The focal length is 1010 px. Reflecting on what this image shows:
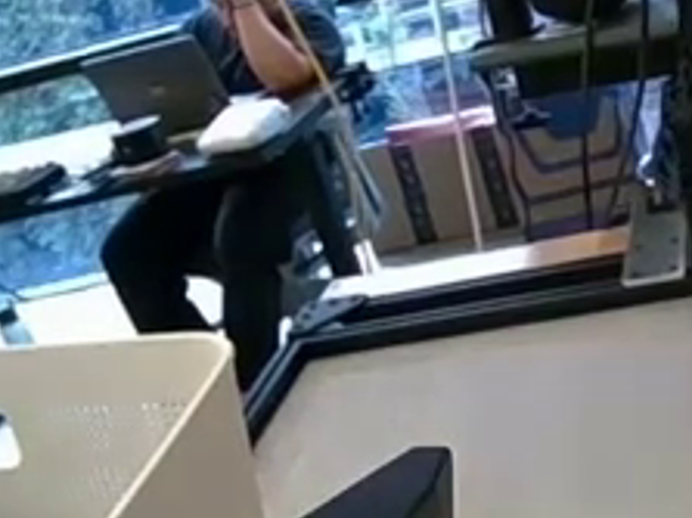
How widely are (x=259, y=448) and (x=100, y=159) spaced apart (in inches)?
69.19

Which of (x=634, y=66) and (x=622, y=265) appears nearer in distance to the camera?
(x=622, y=265)

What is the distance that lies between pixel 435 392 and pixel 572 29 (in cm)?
54.5

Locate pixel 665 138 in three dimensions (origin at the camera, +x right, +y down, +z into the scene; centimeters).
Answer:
(23.6, -9.1, 72.4)

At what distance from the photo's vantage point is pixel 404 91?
351.7cm

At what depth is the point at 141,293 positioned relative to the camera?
274.0cm

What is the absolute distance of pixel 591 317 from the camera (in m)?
0.765

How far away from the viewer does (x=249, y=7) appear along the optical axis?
2.561 m

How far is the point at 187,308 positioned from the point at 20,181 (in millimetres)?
534

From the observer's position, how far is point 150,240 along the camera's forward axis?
2662mm

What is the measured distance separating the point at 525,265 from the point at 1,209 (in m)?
1.825

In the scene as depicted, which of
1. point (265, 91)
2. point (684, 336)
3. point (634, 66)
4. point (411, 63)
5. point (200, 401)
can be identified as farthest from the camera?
point (411, 63)

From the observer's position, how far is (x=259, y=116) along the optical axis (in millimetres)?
2283

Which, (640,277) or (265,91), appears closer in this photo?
(640,277)

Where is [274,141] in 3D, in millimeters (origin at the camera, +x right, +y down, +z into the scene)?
(-136, -240, 2164)

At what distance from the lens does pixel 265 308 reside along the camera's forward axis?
2.619 meters

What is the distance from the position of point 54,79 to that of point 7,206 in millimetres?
1381

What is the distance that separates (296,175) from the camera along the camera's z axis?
8.189 ft

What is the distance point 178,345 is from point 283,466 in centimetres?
35.5

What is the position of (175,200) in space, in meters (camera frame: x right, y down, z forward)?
(-0.402, -0.140, 2.610)

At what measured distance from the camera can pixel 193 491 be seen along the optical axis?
0.329 m

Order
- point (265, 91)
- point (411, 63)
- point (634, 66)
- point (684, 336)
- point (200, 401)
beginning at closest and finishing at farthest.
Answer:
point (200, 401) → point (684, 336) → point (634, 66) → point (265, 91) → point (411, 63)
